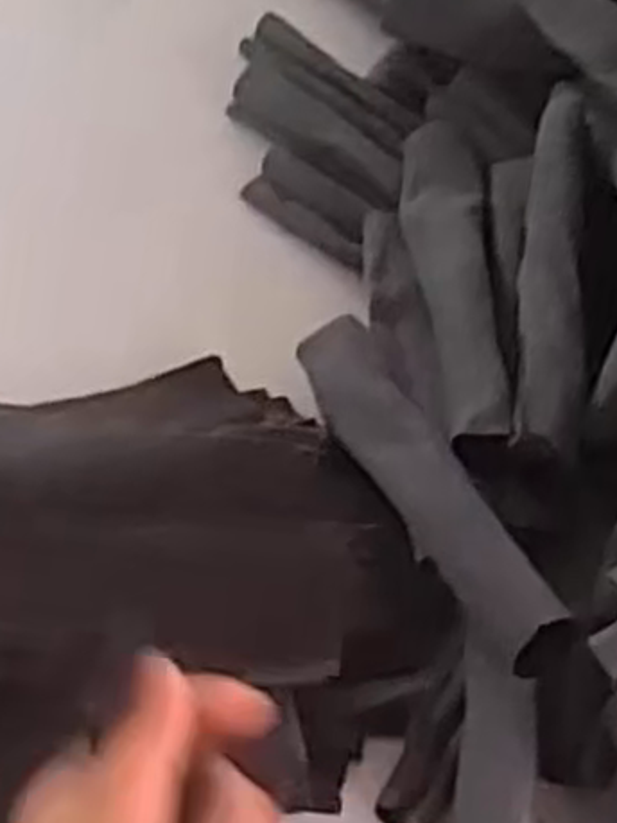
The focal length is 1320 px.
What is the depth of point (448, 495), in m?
0.53
